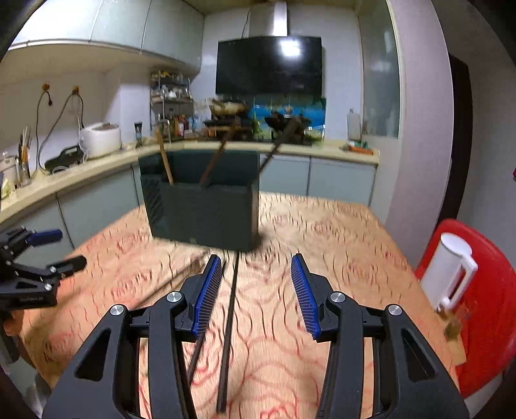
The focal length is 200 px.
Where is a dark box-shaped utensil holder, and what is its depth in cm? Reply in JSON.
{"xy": [217, 214], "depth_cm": 30.6}
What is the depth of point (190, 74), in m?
1.44
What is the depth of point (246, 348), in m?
0.17
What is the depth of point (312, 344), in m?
0.17
